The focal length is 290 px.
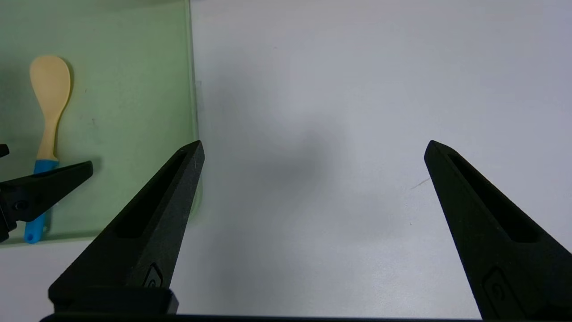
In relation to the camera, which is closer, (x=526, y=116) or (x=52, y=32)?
(x=526, y=116)

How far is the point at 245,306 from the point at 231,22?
0.892 ft

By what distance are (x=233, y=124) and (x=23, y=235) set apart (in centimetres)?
23.2

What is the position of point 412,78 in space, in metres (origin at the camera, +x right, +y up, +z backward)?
(0.115, 0.078, -0.268)

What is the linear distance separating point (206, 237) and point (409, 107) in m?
0.22

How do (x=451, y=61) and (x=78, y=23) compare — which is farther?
(x=78, y=23)

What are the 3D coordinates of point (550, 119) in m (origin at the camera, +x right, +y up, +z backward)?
(0.233, 0.039, -0.255)

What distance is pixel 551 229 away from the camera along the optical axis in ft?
0.81

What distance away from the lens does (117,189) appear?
0.910 feet

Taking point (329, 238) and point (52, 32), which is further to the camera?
point (52, 32)

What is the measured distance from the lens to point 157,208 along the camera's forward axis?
80 millimetres

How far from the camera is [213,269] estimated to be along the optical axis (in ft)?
0.87

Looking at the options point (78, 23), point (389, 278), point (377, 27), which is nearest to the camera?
point (389, 278)

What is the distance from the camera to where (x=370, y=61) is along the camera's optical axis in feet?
0.90

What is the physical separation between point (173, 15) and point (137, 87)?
0.08 metres

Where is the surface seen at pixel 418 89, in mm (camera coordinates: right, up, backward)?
(120, 68, -267)

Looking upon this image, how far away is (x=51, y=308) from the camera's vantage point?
0.27 metres

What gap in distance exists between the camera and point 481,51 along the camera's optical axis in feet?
0.87

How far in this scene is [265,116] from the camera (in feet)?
0.90

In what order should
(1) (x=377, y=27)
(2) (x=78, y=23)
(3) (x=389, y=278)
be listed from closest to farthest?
1. (3) (x=389, y=278)
2. (1) (x=377, y=27)
3. (2) (x=78, y=23)

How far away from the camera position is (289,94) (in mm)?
276

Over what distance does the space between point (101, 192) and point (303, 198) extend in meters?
0.20

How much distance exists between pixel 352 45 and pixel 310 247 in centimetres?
19.4
